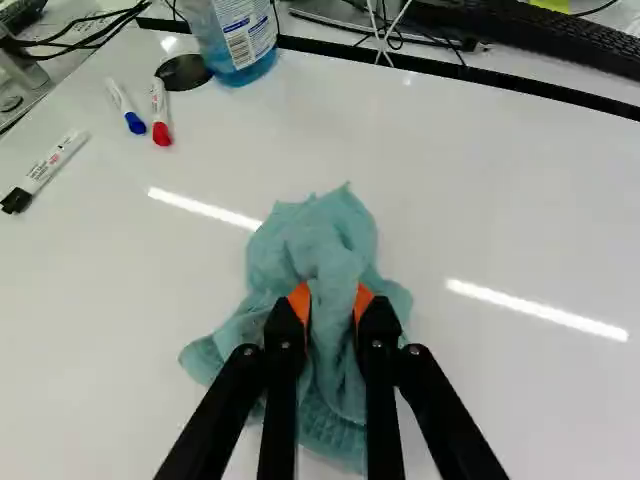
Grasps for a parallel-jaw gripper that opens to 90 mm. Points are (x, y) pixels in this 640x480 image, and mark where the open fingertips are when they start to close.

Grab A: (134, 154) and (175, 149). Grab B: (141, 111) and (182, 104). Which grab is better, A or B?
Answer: B

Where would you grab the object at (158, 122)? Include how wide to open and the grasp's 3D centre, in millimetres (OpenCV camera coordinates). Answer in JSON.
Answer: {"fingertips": [[148, 115], [175, 109]], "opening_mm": 35, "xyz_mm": [-217, -178, 306]}

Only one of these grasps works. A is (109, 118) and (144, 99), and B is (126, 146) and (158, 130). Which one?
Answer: A

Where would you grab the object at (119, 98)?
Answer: [[112, 112], [139, 99]]

